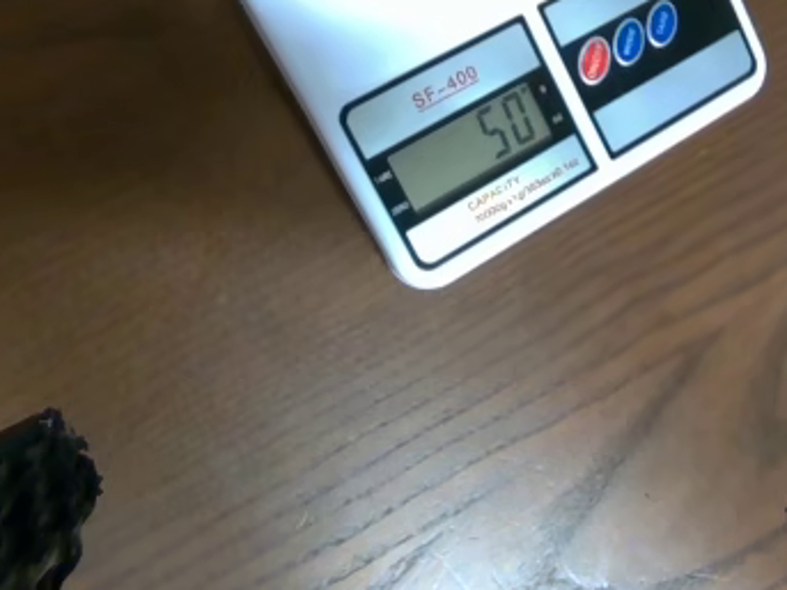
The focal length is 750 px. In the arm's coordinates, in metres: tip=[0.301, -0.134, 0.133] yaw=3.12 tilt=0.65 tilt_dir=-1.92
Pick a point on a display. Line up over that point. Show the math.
Display: at (501, 132)
Going straight down, the gripper lands at: (337, 380)
Error right in the image ≈ 0.045 m
Error up in the image ≈ 0.077 m
Image right, in the arm's axes = (cos(yaw), sin(yaw)) = (cos(3.12), sin(3.12)) = (-1.000, 0.022)
Image up, in the arm's axes = (-sin(yaw), cos(yaw)) = (-0.022, -1.000)
Move = error right · image right + error up · image up = 0.045 · (-1.000, 0.022) + 0.077 · (-0.022, -1.000) = (-0.047, -0.076) m
New position = tip + move = (0.301, -0.134) + (-0.047, -0.076) = (0.254, -0.210) m
Distance to move = √((-0.047)² + (-0.076)²) = 0.089 m
Lined up already (within 0.02 m)? 0.089 ≥ 0.02, so no
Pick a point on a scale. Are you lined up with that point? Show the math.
Scale: at (505, 63)
Going straight down, the gripper lands at: (337, 380)
Error right in the image ≈ 0.046 m
Error up in the image ≈ 0.098 m
Image right, in the arm's axes = (cos(yaw), sin(yaw)) = (cos(3.12), sin(3.12)) = (-1.000, 0.022)
Image up, in the arm's axes = (-sin(yaw), cos(yaw)) = (-0.022, -1.000)
Move = error right · image right + error up · image up = 0.046 · (-1.000, 0.022) + 0.098 · (-0.022, -1.000) = (-0.048, -0.097) m
New position = tip + move = (0.301, -0.134) + (-0.048, -0.097) = (0.253, -0.231) m
Distance to move = √((-0.048)² + (-0.097)²) = 0.108 m
Lined up (within 0.02 m)? 0.108 ≥ 0.02, so no
